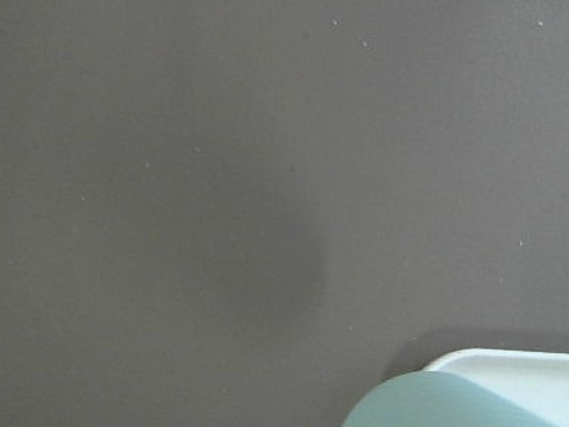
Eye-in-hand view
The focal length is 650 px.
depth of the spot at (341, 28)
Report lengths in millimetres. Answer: 303 millimeters
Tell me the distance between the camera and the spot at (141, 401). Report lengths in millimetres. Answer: 287 millimeters
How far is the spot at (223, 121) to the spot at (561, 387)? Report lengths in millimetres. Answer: 199 millimeters
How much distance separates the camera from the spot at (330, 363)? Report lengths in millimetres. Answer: 293 millimeters
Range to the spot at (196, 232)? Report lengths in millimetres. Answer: 293 millimeters
